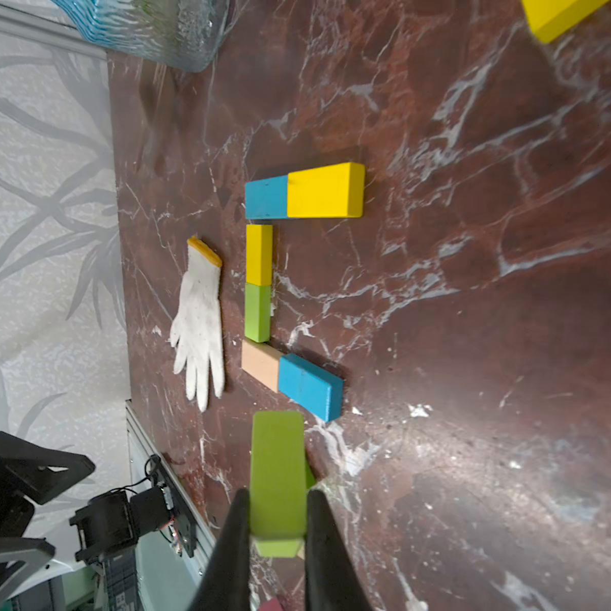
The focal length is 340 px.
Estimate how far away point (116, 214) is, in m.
0.77
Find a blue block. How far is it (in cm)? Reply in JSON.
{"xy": [306, 383], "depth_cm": 26.6}
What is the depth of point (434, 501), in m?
0.21
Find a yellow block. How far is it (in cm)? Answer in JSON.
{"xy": [323, 189], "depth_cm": 22.9}
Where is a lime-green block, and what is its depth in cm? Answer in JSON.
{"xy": [279, 487], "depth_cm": 9.0}
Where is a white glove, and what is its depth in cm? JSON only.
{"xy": [194, 334], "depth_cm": 44.9}
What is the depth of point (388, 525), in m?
0.24
